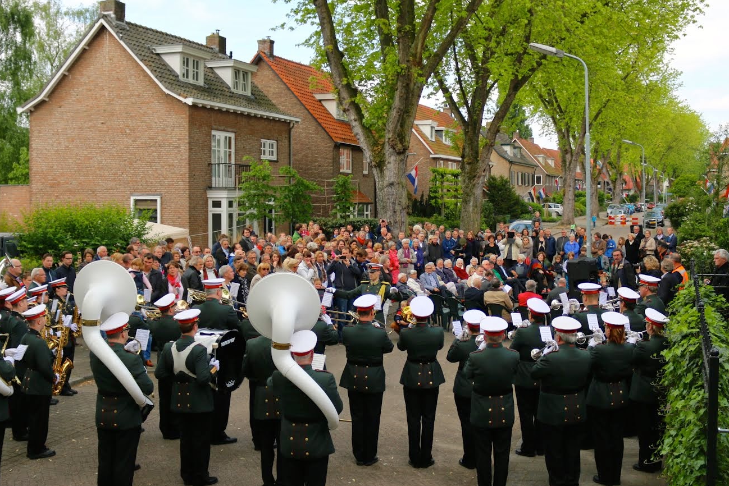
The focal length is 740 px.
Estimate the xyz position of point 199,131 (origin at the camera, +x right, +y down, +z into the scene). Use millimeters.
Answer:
(-6333, -4282, 28175)

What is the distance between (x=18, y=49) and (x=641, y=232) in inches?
1275

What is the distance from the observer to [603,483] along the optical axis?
26.7 ft

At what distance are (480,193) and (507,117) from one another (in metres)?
13.4

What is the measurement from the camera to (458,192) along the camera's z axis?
4475 cm

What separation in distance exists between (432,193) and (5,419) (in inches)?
1544

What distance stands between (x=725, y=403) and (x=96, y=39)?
2775 centimetres

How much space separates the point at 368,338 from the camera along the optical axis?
8.51 meters

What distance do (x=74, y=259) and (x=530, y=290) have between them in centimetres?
1178

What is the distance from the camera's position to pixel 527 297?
12405mm

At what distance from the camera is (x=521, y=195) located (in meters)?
79.5

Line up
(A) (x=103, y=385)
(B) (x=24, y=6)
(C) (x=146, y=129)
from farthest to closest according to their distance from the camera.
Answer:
(B) (x=24, y=6) → (C) (x=146, y=129) → (A) (x=103, y=385)

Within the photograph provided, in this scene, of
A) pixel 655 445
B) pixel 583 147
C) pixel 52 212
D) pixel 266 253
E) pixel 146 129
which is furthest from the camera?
pixel 583 147

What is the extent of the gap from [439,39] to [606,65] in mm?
7270

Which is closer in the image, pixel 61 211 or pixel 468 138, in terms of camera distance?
pixel 61 211

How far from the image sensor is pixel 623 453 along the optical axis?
8764mm

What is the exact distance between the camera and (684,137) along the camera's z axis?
245 feet

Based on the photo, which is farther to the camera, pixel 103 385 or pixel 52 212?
pixel 52 212

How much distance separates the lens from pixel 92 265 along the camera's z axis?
7518mm

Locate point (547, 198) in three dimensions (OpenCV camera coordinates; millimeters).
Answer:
(18864, -4550, 76237)

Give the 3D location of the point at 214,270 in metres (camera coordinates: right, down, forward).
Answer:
(-2.78, 0.52, 13.61)

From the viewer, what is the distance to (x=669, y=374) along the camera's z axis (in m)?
7.51

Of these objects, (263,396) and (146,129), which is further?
(146,129)
